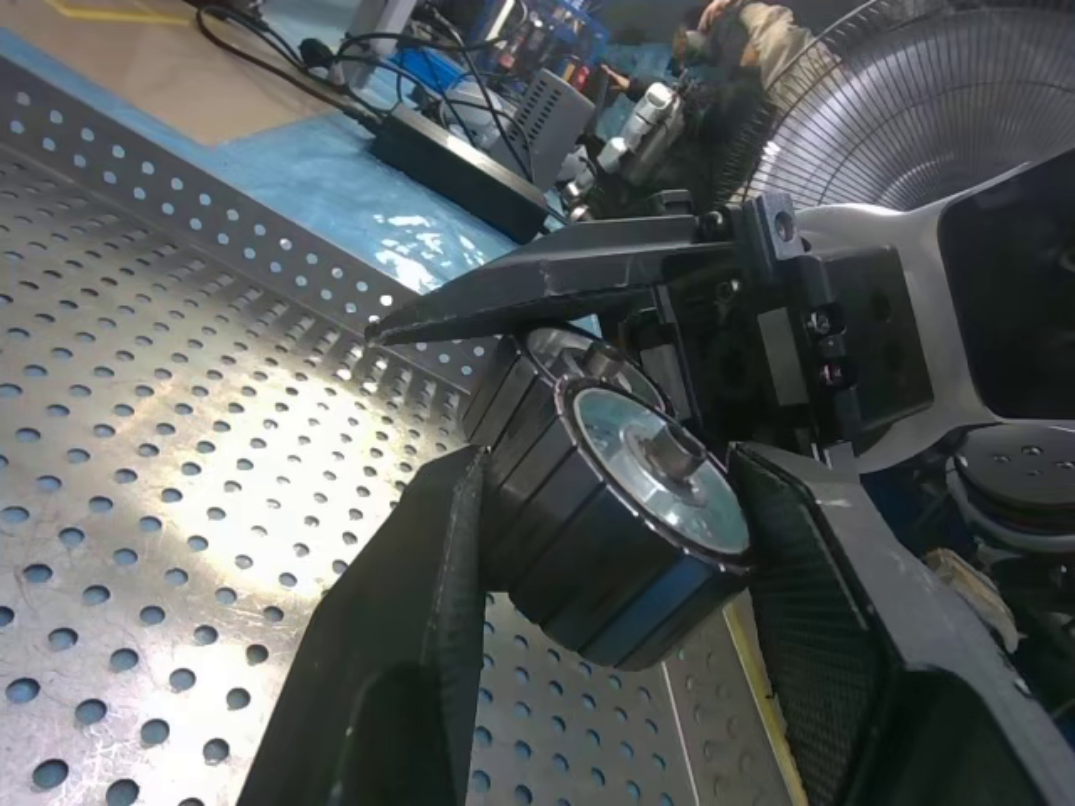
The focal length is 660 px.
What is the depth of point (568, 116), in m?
1.028
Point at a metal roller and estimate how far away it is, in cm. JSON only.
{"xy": [617, 541], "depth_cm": 8.3}
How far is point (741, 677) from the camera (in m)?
0.245
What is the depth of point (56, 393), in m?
0.210
